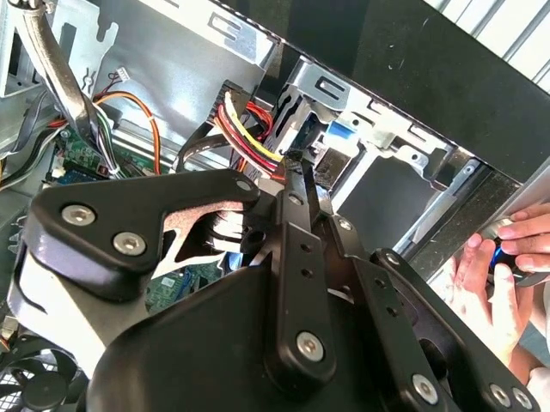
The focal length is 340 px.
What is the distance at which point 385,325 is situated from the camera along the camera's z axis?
0.078 metres

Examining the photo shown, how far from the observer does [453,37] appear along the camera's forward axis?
126 mm

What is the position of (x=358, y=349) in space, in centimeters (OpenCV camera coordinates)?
(1.9, 3.3, 7.8)

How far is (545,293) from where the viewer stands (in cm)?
51.6

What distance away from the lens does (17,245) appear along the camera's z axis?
12.56 inches

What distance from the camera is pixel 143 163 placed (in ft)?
1.045

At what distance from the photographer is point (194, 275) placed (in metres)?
0.362

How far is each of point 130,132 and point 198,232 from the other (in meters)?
0.240

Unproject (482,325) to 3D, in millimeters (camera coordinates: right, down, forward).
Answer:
(242, 141, 390)

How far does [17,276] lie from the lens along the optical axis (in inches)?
3.03

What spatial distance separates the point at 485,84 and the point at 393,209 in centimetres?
10.2

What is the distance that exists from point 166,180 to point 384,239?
154 mm

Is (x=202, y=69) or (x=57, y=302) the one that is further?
(x=202, y=69)

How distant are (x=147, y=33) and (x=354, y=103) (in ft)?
0.699

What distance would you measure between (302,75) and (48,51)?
122 millimetres

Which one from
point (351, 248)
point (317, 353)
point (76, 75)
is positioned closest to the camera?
point (317, 353)

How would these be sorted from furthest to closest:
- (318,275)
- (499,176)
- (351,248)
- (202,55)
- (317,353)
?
1. (202,55)
2. (499,176)
3. (351,248)
4. (318,275)
5. (317,353)

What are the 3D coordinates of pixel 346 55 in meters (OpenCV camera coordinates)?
(0.027, -0.056, 0.127)

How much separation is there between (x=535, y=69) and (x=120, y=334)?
0.388 metres

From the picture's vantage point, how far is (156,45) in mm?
279

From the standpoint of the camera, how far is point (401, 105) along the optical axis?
137 millimetres

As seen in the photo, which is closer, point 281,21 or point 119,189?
point 119,189

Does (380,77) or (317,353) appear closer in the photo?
(317,353)
